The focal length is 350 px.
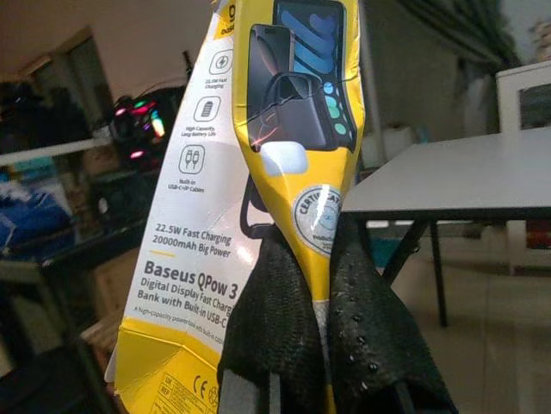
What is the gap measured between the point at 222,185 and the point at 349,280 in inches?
2.93

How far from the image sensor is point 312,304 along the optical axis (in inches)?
2.62

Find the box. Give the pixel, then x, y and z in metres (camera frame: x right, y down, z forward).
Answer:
(258,172), at (-0.005, -0.008, 0.082)

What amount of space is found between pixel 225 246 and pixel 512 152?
3.069 feet

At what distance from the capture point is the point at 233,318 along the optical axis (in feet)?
0.220

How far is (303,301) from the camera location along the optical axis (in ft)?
0.211

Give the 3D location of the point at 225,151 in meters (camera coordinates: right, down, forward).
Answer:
(-0.020, -0.021, 0.130)

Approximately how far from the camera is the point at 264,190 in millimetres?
81

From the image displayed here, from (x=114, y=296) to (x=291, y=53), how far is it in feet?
3.825

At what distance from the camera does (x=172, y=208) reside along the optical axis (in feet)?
0.451

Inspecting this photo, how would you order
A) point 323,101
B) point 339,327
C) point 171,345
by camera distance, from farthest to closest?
point 171,345
point 323,101
point 339,327

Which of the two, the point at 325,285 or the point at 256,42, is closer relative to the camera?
the point at 325,285

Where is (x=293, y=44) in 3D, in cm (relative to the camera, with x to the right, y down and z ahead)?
(0.4, -4.4, 9.4)

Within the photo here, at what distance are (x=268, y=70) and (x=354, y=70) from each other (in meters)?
0.024

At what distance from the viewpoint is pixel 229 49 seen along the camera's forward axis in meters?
0.135

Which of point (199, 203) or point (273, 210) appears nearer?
point (273, 210)

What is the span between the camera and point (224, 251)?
0.122 m

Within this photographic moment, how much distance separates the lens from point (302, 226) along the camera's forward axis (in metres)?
0.073
